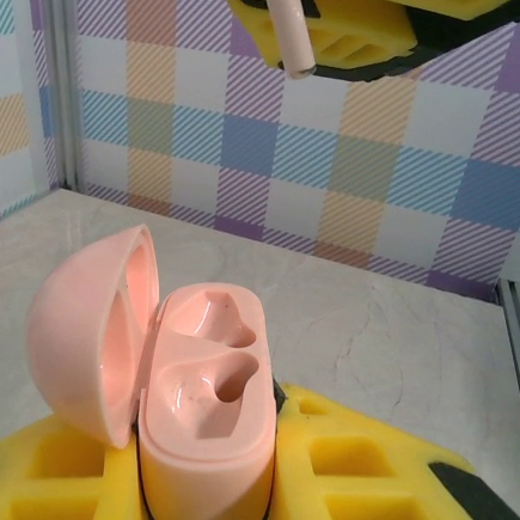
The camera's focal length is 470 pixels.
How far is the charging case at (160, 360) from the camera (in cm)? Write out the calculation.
Physical span ≈ 4.4 cm
Opposite edges: (65, 259), (271, 477)
Span in the image = √((271 − 65)² + (477 − 259)²) = 300 px
Depth = focal length × physical span ÷ span in the image = 470 × 4.4 ÷ 300 = 6.9 cm
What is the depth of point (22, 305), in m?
0.548
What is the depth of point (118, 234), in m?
0.086
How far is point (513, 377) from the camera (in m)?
0.497
